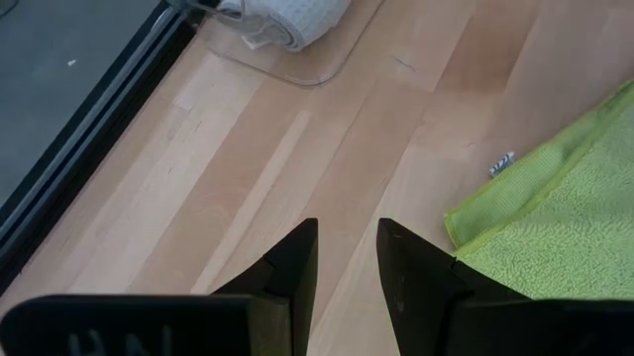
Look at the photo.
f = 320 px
- L/R of the green towel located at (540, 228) w.r.t. gripper: Right.
- forward gap from the fingertips along the gripper's axis to the green towel: 8.8 cm.
